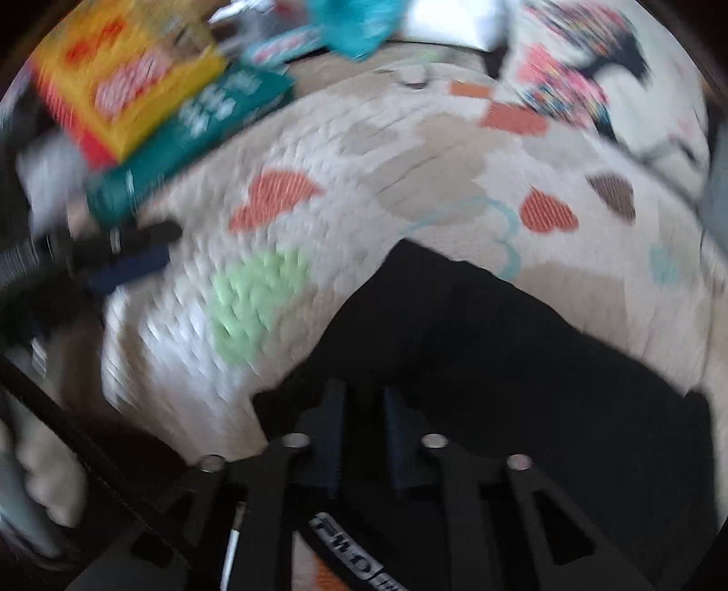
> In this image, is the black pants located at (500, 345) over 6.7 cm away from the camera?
yes
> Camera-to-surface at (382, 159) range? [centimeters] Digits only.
25.4
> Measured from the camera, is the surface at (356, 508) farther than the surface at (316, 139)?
no
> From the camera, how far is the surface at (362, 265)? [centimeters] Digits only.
19.9
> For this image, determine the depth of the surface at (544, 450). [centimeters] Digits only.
11.2
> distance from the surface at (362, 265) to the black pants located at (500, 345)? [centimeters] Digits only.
11.0
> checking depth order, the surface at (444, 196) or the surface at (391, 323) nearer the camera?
surface at (391, 323)
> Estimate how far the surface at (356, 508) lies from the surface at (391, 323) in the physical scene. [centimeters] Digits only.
9.7
